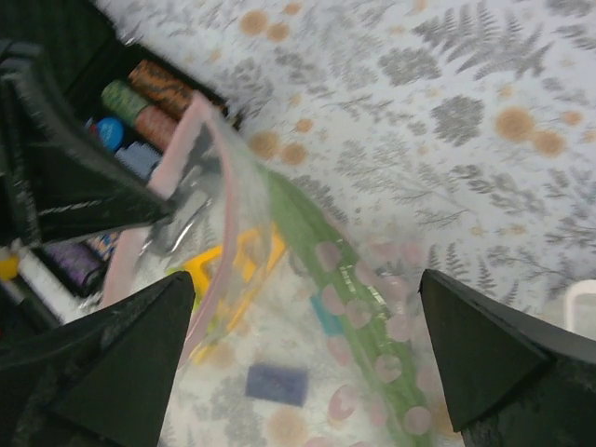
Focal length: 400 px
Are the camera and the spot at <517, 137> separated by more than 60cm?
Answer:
nope
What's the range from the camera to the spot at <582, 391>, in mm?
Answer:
60mm
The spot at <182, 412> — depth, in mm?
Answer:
454mm
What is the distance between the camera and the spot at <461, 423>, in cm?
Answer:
10.9cm
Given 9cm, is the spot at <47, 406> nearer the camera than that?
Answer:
yep
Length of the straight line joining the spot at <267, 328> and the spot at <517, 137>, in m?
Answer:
0.347m
